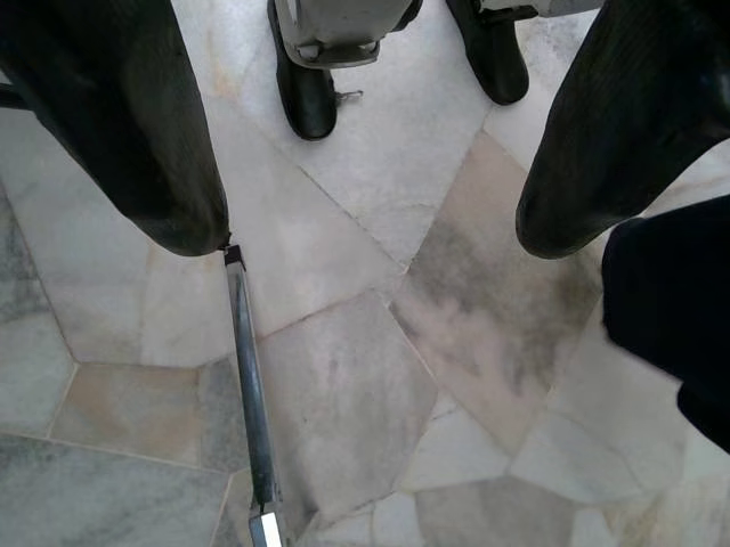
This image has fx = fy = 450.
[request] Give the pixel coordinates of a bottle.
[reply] No bottle in view, so I can't say.
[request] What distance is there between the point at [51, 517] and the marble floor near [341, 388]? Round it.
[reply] 42 centimeters
